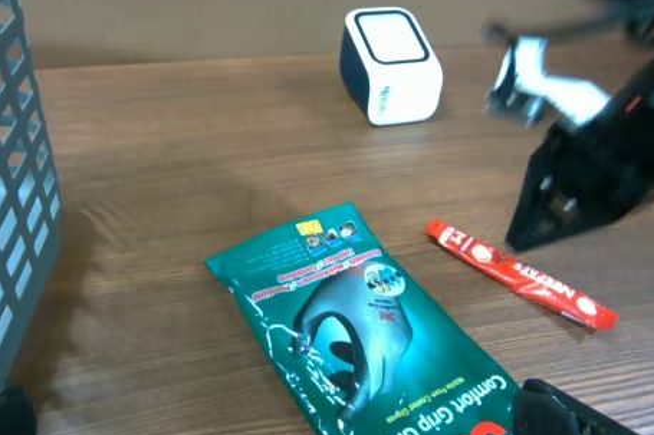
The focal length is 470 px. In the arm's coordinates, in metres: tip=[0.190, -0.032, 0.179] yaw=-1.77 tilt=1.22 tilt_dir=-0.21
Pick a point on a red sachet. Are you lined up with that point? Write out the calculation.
Red sachet: at (544, 290)
Going straight down, the gripper lands: below the picture
Gap right in the picture ~ 0.215 m
Gap up in the picture ~ 0.180 m
Picture right, in the arm's axes = (cos(yaw), sin(yaw)) = (cos(-1.77), sin(-1.77)) = (-0.198, -0.980)
Picture up, in the arm's axes = (-sin(yaw), cos(yaw)) = (0.980, -0.198)
Move = gap right * picture right + gap up * picture up = 0.215 * (-0.198, -0.980) + 0.180 * (0.980, -0.198) = (0.134, -0.246) m
Target = tip + move = (0.190, -0.032) + (0.134, -0.246) = (0.324, -0.278) m
Length of the move = sqrt(0.134**2 + (-0.246)**2) = 0.280 m
Lined up (within 0.02 m)? 0.280 >= 0.02, so no
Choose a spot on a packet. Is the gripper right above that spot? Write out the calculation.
Packet: at (404, 394)
Going straight down, the gripper lands: below the picture
Gap right in the picture ~ 0.087 m
Gap up in the picture ~ 0.090 m
Picture right, in the arm's axes = (cos(yaw), sin(yaw)) = (cos(-1.77), sin(-1.77)) = (-0.198, -0.980)
Picture up, in the arm's axes = (-sin(yaw), cos(yaw)) = (0.980, -0.198)
Move = gap right * picture right + gap up * picture up = 0.087 * (-0.198, -0.980) + 0.090 * (0.980, -0.198) = (0.071, -0.103) m
Target = tip + move = (0.190, -0.032) + (0.071, -0.103) = (0.261, -0.135) m
Length of the move = sqrt(0.071**2 + (-0.103)**2) = 0.125 m
Lined up (within 0.02 m)? 0.125 >= 0.02, so no
